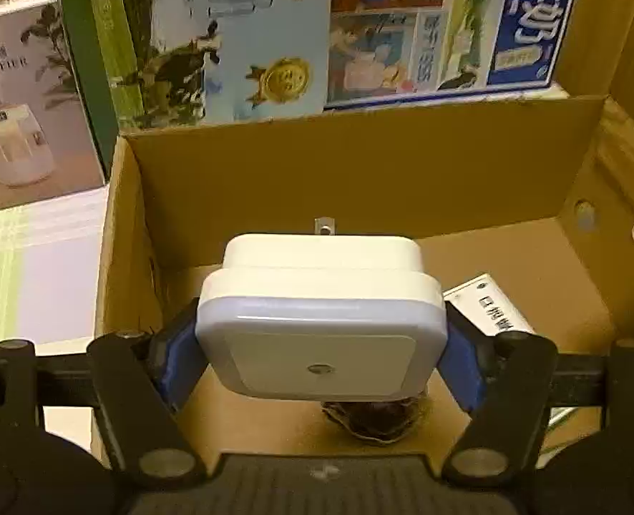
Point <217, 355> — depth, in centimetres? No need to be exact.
around 13 centimetres
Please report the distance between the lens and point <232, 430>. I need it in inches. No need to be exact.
around 12 inches
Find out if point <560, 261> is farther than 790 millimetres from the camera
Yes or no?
no
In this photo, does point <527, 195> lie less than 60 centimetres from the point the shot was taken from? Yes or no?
yes
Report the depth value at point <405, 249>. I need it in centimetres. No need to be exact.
around 13 centimetres
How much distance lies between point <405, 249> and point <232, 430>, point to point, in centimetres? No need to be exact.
around 23 centimetres
